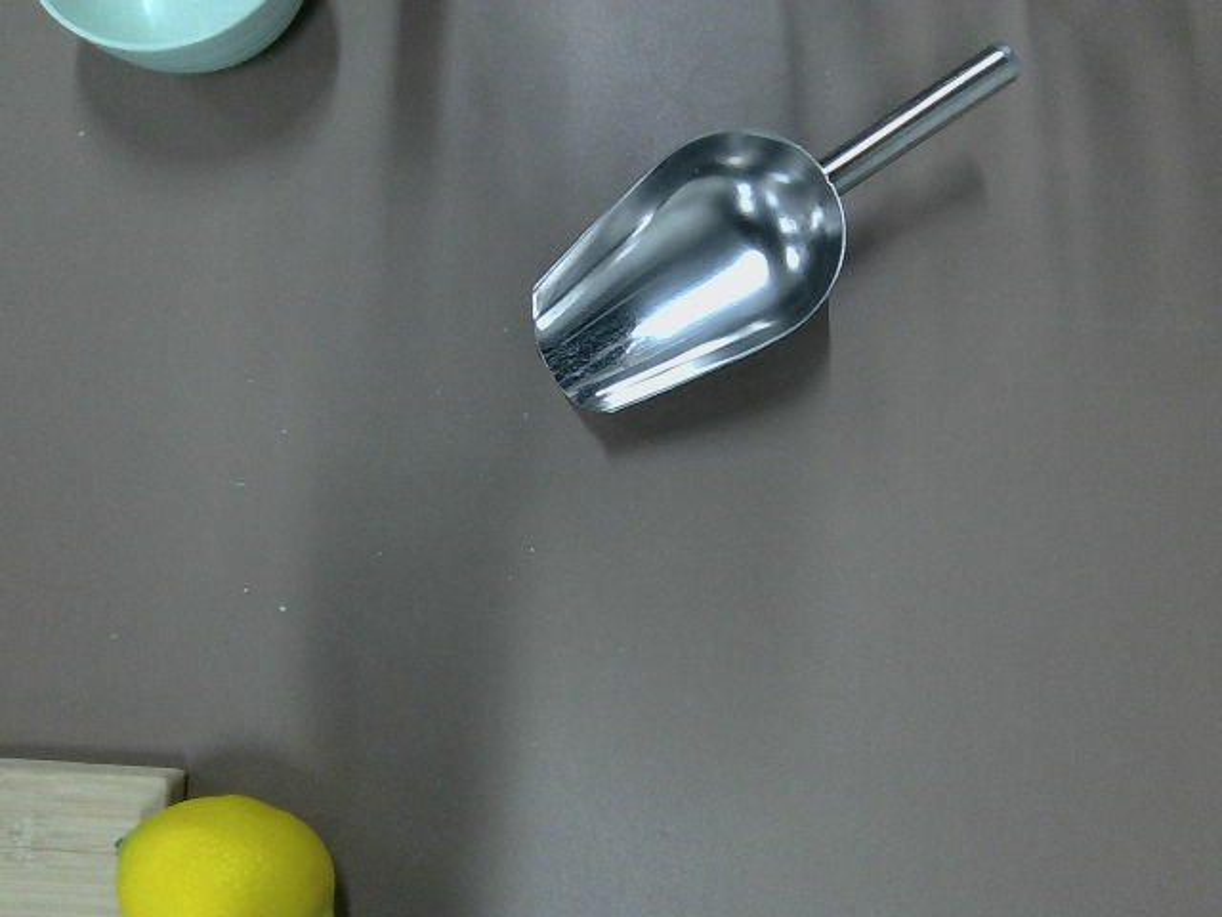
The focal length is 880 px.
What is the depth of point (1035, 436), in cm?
40.6
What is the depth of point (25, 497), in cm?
41.8
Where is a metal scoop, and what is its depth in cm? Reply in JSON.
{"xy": [718, 253], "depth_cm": 39.3}
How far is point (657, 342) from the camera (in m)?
0.39
